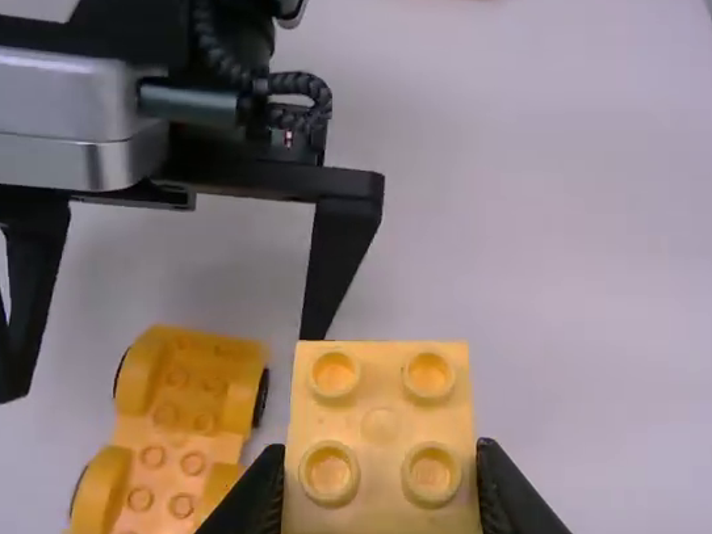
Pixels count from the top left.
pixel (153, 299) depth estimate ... 25.4 cm
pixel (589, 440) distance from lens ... 25.7 cm
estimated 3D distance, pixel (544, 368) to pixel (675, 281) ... 11.7 cm
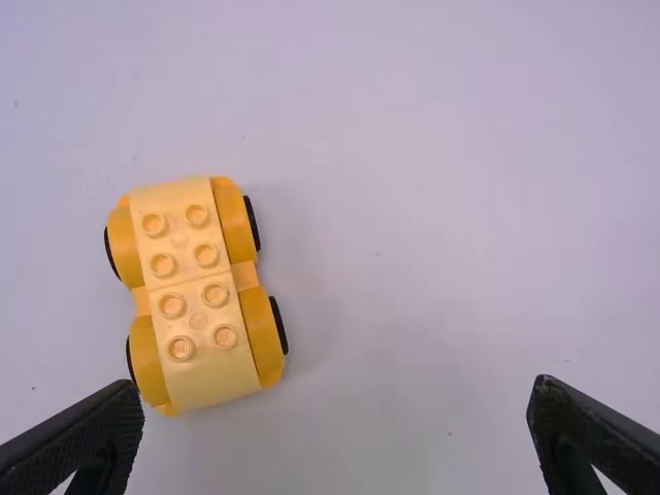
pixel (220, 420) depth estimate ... 17.7 cm
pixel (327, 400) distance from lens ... 18.6 cm
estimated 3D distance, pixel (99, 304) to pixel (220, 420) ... 7.5 cm
